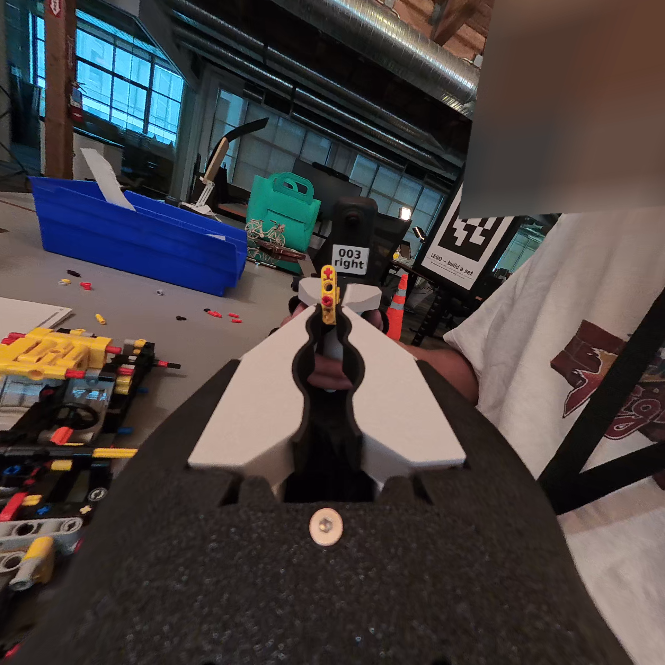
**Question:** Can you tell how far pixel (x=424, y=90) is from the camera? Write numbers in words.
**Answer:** three thousand two hundred thirty-four millimetres

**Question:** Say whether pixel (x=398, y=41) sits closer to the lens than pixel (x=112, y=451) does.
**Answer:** nope

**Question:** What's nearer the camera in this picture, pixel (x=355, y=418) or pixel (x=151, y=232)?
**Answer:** pixel (x=355, y=418)

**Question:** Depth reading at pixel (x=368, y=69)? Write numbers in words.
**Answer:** four thousand two hundred seventy-eight millimetres

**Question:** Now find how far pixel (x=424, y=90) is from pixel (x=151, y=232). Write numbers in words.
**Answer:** four thousand eighty-two millimetres

